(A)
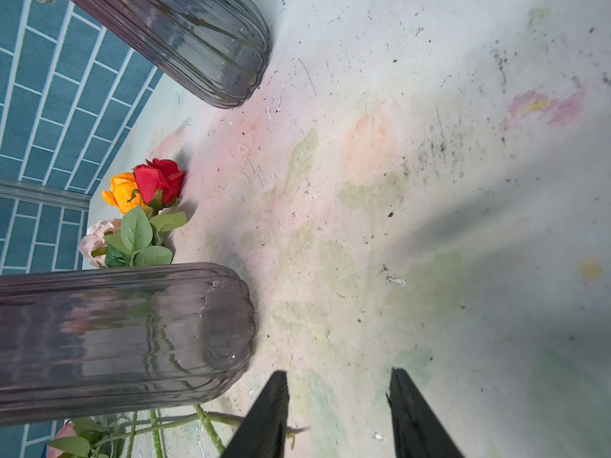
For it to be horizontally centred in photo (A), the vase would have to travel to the right.
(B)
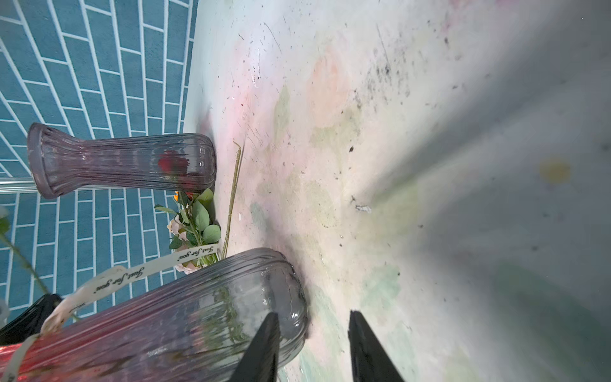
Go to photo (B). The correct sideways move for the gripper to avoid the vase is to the right.
